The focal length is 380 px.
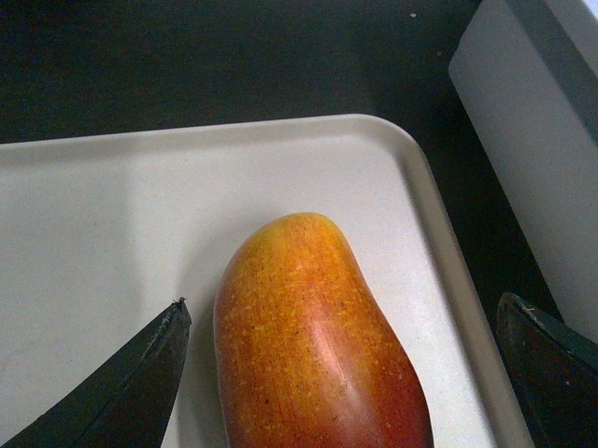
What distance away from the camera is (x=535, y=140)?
0.144m

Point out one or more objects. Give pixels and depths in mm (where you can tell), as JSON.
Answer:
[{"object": "dark red mango", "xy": [319, 344], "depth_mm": 100}, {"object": "white scale", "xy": [533, 120]}, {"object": "beige tray", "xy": [112, 215], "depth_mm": 173}]

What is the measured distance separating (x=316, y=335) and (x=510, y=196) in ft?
0.384

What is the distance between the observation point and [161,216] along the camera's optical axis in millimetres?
174

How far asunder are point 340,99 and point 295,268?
0.450 feet

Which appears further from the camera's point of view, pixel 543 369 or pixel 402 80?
pixel 402 80

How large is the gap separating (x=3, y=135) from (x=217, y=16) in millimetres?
144

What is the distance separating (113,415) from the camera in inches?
2.68

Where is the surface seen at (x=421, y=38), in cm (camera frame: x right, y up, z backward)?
(7.4, 12.7, -24.5)

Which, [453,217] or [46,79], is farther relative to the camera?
[46,79]

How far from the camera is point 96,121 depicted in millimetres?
200

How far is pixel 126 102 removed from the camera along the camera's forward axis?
20.7cm

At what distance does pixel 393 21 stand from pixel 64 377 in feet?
0.889

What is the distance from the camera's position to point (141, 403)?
77 mm

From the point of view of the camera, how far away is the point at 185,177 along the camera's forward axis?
18.3 cm

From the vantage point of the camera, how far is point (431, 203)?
177 millimetres

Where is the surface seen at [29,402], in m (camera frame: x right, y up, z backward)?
(-0.104, -0.064, -0.139)

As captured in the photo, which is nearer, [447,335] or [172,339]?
[172,339]
